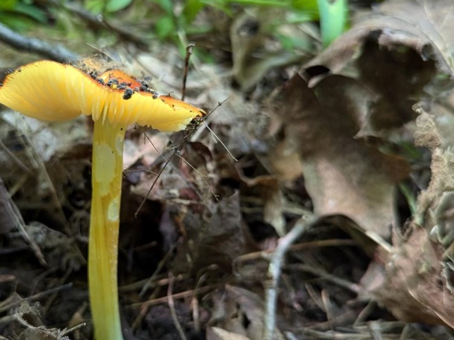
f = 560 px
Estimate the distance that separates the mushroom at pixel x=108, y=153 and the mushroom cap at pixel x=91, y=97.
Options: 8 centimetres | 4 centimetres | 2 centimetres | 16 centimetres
2 centimetres
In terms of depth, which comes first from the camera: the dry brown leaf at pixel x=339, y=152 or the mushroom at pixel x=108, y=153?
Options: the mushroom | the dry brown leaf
the mushroom
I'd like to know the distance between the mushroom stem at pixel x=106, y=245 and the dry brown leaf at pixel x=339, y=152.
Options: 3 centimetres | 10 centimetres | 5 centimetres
10 centimetres
